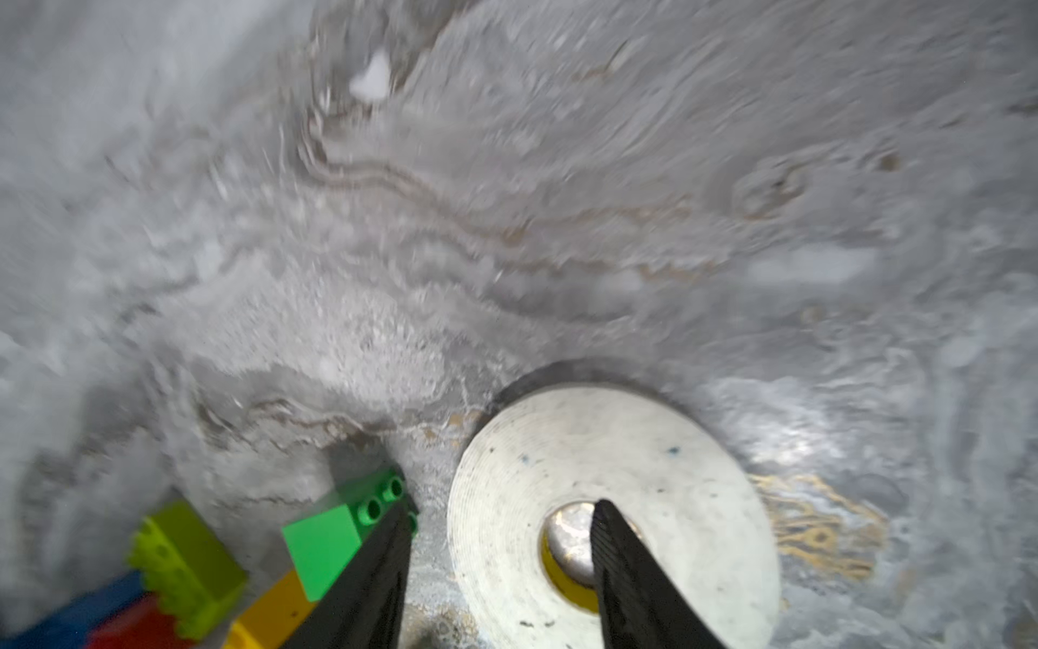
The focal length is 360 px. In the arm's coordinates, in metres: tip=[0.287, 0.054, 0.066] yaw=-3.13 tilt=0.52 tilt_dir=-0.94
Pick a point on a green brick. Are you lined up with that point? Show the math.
Green brick: pixel (332, 533)
Where the gripper would land: (544, 454)
Error right in the image ≈ -0.082 m
Error up in the image ≈ -0.034 m
Image right, in the arm's axes = (cos(yaw), sin(yaw)) = (cos(-3.13), sin(-3.13)) = (-1.000, -0.012)
Image up, in the arm's axes = (-sin(yaw), cos(yaw)) = (0.012, -1.000)
Move = error right × image right + error up × image up = -0.082 × (-1.000, -0.012) + (-0.034) × (0.012, -1.000) = (0.082, 0.035) m
Goal = tip + move = (0.287, 0.054) + (0.082, 0.035) = (0.369, 0.089) m
Length of the move = √(0.082² + 0.035²) = 0.089 m
Lined up (within 0.02 m)? 0.089 ≥ 0.02, so no
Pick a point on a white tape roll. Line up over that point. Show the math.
White tape roll: pixel (617, 449)
Where the gripper would land: (544, 454)
Error right in the image ≈ 0.026 m
Error up in the image ≈ 0.006 m
Image right, in the arm's axes = (cos(yaw), sin(yaw)) = (cos(-3.13), sin(-3.13)) = (-1.000, -0.012)
Image up, in the arm's axes = (-sin(yaw), cos(yaw)) = (0.012, -1.000)
Move = error right × image right + error up × image up = 0.026 × (-1.000, -0.012) + 0.006 × (0.012, -1.000) = (-0.026, -0.006) m
Goal = tip + move = (0.287, 0.054) + (-0.026, -0.006) = (0.261, 0.048) m
Length of the move = √((-0.026)² + (-0.006)²) = 0.027 m
Lined up before moving (within 0.02 m)? 0.027 ≥ 0.02, so no
